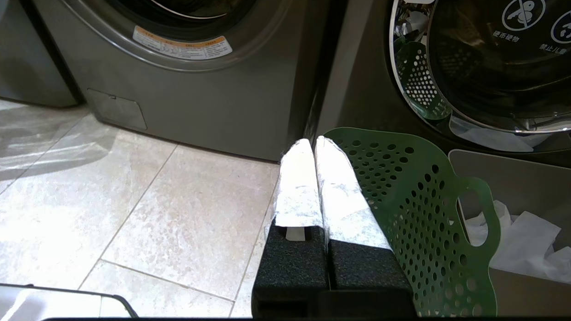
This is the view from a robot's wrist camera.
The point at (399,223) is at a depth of 0.735 m.
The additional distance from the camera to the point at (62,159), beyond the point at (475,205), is 0.368 m.
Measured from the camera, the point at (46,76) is 0.888 m away.
